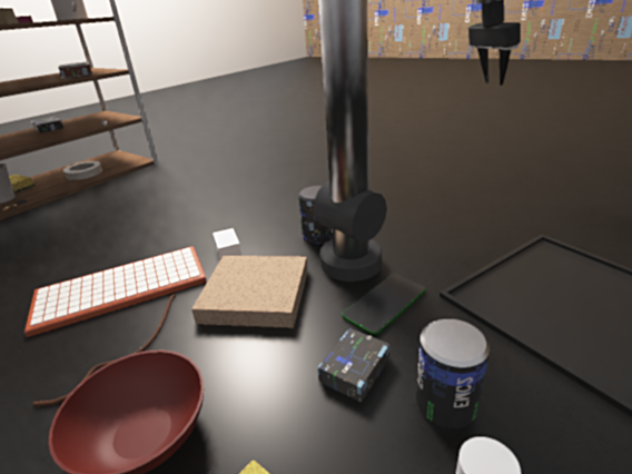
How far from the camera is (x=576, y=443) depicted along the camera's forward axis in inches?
18.14

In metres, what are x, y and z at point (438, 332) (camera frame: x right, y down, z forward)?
(0.142, 0.110, 0.471)

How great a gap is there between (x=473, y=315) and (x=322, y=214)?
301mm

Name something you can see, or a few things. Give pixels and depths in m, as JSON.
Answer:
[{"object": "block", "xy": [227, 244], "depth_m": 0.826}, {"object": "phone", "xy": [383, 304], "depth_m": 0.676}, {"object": "keyboard", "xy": [112, 289], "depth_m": 0.748}, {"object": "box", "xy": [354, 364], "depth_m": 0.544}]

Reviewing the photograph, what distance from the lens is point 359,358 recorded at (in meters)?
0.552

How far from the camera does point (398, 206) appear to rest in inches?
39.49

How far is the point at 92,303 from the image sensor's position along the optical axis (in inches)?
28.24

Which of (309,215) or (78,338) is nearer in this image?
(78,338)

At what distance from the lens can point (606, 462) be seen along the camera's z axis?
441mm

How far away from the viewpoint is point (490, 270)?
744 mm

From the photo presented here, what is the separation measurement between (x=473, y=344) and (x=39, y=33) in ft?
9.120

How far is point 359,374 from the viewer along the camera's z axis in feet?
1.736

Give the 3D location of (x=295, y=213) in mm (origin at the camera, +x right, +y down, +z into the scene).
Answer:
(-51, -60, 1010)

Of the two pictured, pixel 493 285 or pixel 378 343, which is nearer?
pixel 378 343

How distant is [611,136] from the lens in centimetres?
134.4

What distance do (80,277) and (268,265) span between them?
378mm

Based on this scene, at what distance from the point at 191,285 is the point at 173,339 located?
138 millimetres

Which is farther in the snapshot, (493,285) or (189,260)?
(189,260)
